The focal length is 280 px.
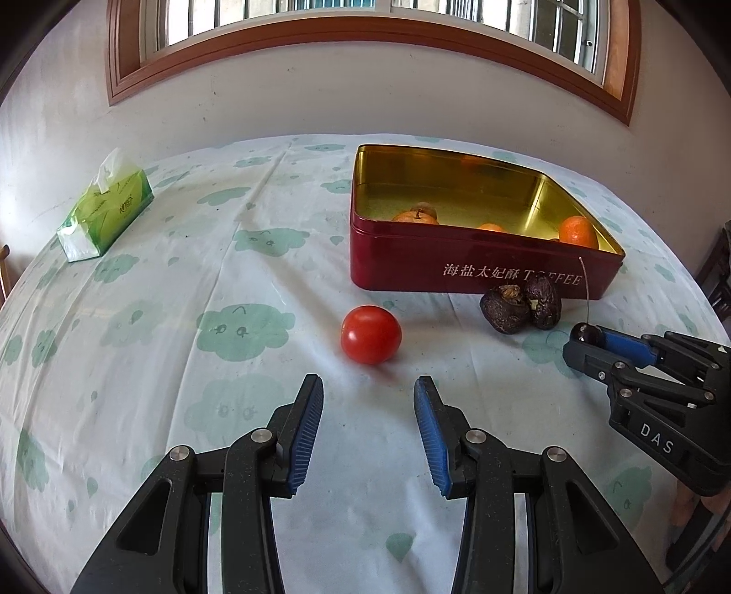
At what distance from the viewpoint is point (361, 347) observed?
0.441 feet

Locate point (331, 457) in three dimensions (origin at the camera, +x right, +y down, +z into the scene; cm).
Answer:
(-1.6, 6.7, 11.4)

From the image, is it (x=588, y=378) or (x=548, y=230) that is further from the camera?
(x=548, y=230)

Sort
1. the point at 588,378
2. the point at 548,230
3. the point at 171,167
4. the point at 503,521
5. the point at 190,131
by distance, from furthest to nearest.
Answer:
the point at 190,131, the point at 171,167, the point at 548,230, the point at 588,378, the point at 503,521

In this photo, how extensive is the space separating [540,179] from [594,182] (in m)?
0.449

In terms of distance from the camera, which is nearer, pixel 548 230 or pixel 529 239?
pixel 529 239

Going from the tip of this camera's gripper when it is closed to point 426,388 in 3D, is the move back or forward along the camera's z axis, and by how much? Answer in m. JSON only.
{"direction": "back", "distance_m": 0.024}

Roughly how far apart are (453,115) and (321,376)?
668 mm

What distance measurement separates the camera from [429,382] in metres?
0.110

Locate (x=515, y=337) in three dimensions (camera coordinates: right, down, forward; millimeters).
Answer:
(95, 19, 163)

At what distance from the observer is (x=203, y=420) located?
119 mm

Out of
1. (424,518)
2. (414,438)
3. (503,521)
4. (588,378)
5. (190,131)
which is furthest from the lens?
(190,131)

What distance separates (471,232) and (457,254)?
0.017 m

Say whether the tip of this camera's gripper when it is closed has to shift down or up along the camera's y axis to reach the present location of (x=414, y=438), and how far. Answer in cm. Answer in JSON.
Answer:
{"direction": "down", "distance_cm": 2.6}

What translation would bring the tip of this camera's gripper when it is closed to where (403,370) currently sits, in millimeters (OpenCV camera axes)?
(19, -2, 16)

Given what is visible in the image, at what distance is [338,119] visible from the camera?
54.1 centimetres

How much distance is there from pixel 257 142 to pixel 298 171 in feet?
0.662

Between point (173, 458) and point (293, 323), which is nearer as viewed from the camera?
point (173, 458)

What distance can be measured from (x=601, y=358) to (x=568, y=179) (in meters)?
0.540

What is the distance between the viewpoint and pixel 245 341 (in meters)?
0.154

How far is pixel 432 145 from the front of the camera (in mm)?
441

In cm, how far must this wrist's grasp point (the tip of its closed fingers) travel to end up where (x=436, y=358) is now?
4.5

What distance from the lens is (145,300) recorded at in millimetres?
172

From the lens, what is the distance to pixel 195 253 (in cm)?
21.0

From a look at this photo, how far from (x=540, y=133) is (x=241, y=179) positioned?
72.6cm

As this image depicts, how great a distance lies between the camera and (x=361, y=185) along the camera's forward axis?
297 millimetres

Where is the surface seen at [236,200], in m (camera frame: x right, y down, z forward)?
(-0.147, -0.121, 0.273)
